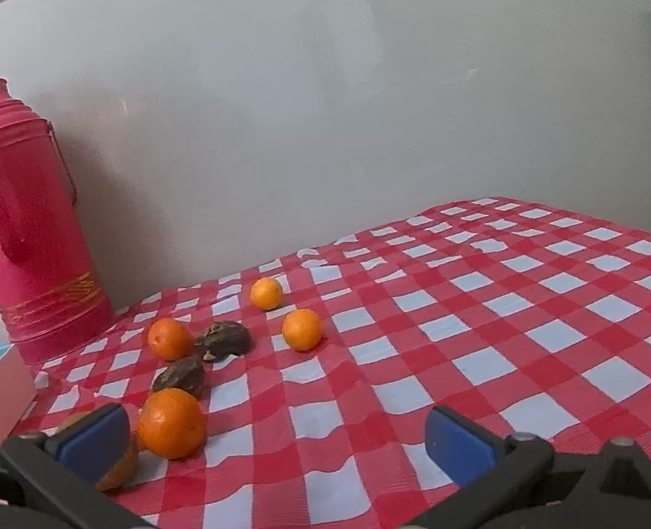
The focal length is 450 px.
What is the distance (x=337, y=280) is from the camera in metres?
0.480

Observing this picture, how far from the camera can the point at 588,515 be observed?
0.055 m

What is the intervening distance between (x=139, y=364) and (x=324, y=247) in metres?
0.296

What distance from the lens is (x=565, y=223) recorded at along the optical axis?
46.8 cm

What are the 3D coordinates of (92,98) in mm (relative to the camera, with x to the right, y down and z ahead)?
(-319, -241, 552)

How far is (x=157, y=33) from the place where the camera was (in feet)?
1.802

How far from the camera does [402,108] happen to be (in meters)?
0.634

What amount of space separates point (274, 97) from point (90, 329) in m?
0.390

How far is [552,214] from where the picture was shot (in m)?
0.512

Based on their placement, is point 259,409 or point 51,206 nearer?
point 259,409

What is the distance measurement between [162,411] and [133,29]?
545 mm

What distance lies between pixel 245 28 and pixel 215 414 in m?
0.519

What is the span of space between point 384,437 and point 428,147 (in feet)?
1.718

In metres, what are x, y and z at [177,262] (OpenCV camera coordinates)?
(-0.209, -0.004, 0.623)

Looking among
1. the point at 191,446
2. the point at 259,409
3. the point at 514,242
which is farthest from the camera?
the point at 514,242

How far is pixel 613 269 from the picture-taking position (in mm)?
328

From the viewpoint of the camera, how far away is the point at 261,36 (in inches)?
22.72

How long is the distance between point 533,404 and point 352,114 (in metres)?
0.504

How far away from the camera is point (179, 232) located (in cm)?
61.6

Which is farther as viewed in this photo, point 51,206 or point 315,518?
point 51,206

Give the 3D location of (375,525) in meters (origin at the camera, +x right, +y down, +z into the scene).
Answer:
(0.023, 0.106, 0.165)

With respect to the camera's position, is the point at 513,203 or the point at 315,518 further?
the point at 513,203

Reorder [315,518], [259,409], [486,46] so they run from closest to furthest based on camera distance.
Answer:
[315,518] → [259,409] → [486,46]
